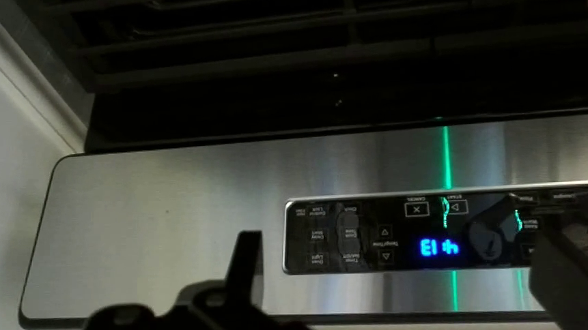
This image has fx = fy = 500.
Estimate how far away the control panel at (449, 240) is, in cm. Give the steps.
True span: about 6.6 cm
Edge pixels: (447, 190), (451, 270)
Span in the image = sqrt((451 - 447)^2 + (270 - 190)^2) = 80 px
Depth = focal length * true span / span in the image = 500 * 6.6 / 80 = 41.2 cm
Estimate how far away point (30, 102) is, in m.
0.49
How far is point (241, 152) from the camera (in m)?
0.46
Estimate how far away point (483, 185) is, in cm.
41.1
